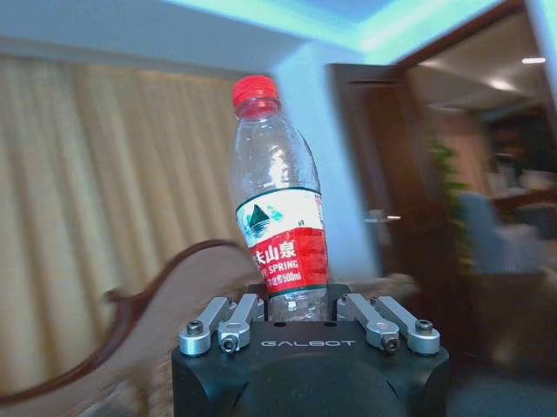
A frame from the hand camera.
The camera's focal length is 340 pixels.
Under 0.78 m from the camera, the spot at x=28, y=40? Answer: Nope
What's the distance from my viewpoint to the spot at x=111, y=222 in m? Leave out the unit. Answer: 2.0
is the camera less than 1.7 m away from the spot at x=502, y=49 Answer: Nope
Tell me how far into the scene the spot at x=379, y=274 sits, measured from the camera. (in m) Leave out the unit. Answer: 2.3
